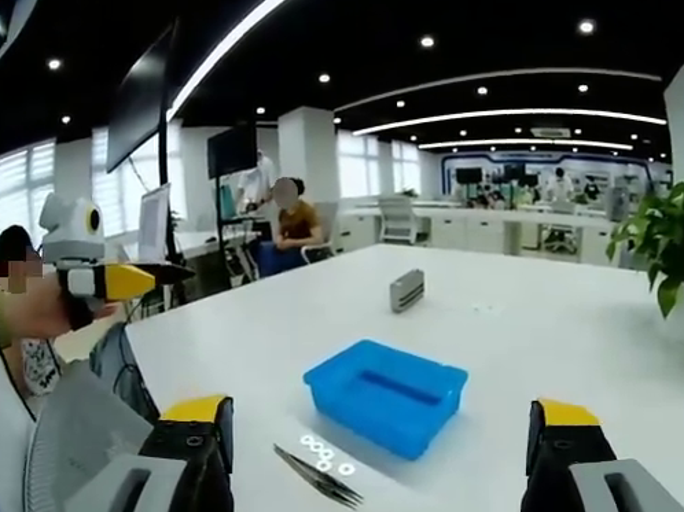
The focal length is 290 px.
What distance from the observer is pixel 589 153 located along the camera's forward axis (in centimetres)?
382.9

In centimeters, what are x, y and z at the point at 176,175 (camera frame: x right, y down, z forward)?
(-242.2, -116.0, 359.9)

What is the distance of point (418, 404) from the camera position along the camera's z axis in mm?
322

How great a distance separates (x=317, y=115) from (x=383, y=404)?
4158 millimetres

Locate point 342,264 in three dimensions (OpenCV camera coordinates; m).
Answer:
(0.002, 0.031, 1.083)

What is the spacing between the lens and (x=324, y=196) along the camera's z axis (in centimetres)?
413.3

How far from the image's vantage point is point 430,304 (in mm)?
641

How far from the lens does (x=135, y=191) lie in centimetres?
310.6

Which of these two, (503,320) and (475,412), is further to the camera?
(503,320)

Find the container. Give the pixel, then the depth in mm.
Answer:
(375, 422), 256 mm

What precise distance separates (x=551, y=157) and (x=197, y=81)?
602.9 cm

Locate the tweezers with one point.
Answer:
(319,476)

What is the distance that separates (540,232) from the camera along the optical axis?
399.1 centimetres

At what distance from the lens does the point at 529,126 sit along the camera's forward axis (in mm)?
4358

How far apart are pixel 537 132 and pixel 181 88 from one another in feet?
18.84

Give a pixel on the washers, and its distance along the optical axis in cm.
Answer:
[323,450], 26.4 cm

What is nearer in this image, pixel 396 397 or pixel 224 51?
pixel 396 397

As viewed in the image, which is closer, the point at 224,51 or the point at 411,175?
the point at 224,51

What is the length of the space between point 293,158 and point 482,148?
12.686 feet

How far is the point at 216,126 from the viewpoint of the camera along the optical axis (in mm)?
3928
